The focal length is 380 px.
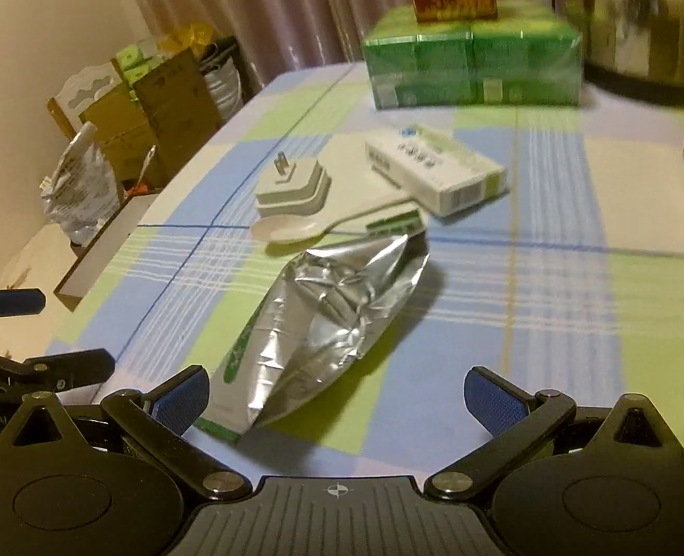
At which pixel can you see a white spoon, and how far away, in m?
(285, 227), 0.332 m

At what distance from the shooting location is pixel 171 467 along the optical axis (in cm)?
5.9

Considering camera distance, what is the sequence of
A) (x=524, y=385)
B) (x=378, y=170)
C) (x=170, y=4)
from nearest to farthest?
(x=524, y=385), (x=378, y=170), (x=170, y=4)

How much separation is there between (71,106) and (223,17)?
0.74 m

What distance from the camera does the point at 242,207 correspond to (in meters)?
0.39

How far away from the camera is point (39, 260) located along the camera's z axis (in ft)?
3.49

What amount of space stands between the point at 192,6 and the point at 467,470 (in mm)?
1901

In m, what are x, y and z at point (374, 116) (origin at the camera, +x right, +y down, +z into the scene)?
(0.041, -0.200, 0.457)

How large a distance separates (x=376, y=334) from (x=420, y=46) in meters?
0.34

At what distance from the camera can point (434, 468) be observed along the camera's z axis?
0.586ft

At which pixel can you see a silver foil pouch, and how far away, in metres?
[332,316], 0.224 metres

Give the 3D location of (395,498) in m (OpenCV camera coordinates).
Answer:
(0.009, 0.035, 0.055)

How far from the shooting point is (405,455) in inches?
7.36

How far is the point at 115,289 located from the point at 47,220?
54.12 inches

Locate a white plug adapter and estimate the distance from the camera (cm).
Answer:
(291, 186), 34.1 cm

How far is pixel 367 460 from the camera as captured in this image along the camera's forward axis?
0.624ft

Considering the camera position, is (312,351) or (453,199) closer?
(312,351)

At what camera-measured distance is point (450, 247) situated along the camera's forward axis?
0.28 m

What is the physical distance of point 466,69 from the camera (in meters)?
0.39

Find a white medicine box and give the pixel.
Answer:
(437, 165)

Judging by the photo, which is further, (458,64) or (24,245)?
(24,245)
